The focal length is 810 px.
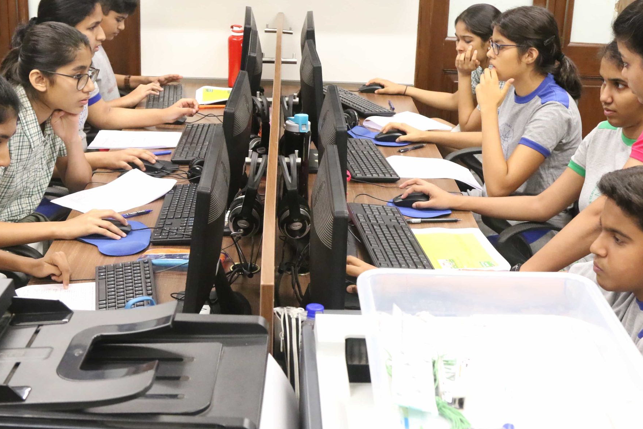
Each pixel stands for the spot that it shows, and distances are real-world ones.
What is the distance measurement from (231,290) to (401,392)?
0.86m

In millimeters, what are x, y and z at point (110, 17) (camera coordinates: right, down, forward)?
(-856, -800, 3298)

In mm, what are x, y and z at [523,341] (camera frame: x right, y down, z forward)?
(277, 175, 1110)

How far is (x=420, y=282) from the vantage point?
1.22 metres

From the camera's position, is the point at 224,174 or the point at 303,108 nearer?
the point at 224,174

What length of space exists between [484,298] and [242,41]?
8.15 ft

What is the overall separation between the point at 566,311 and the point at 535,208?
1.26 metres

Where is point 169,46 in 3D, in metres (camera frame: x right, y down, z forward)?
(-0.76, -0.84, 4.06)

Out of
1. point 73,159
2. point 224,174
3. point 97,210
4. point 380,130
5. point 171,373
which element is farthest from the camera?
point 380,130

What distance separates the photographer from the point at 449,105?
377cm

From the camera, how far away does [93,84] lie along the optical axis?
2457 millimetres

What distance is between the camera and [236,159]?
2047 millimetres

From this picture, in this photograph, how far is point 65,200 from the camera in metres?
2.33

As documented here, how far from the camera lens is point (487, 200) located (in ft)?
7.95

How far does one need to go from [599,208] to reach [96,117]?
2.04 m

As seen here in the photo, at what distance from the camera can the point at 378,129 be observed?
10.6 ft

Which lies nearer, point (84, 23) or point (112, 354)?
point (112, 354)

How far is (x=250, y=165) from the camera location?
2.35 metres

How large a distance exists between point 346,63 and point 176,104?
3.69 ft

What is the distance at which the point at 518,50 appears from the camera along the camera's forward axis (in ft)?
8.81

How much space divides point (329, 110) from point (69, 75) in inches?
32.3

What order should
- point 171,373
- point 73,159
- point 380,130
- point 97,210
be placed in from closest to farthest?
point 171,373
point 97,210
point 73,159
point 380,130

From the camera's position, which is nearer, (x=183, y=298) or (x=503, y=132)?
(x=183, y=298)
